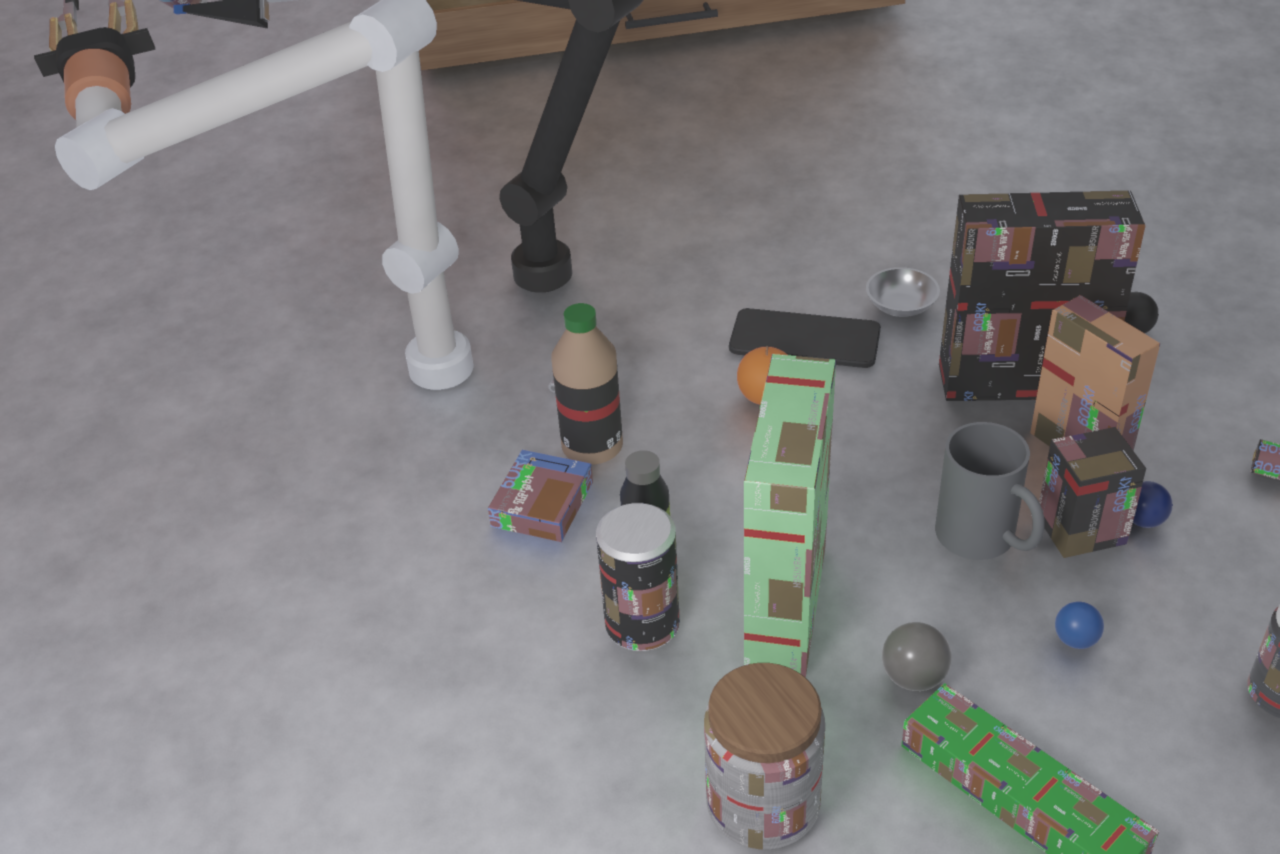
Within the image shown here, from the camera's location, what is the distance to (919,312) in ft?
5.050

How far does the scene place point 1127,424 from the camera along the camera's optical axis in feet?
4.309

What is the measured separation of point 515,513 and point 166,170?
854 millimetres

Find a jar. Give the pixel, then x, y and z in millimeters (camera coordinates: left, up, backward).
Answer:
(764, 755), at (-88, -231, -999)

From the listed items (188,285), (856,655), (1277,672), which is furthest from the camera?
(188,285)

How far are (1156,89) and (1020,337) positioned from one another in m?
0.701

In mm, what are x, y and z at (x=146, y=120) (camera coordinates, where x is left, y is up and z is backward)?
(439, 272, -1260)

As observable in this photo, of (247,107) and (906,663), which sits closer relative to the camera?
(906,663)

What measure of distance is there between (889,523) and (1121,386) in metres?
0.242

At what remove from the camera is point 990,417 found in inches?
56.33

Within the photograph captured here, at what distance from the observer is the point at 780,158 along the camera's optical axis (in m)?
1.817

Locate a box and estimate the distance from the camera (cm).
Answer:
(787, 510), 107.1 cm

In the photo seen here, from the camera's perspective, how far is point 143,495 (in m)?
1.406

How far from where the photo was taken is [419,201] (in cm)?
136.0

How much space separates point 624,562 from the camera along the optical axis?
45.31 inches

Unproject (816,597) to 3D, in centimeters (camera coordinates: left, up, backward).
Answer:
(-15.4, -14.9, -123.9)

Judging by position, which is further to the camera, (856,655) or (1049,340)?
(1049,340)

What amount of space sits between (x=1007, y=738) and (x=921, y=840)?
0.342 ft

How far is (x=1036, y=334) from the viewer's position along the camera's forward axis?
1.391m
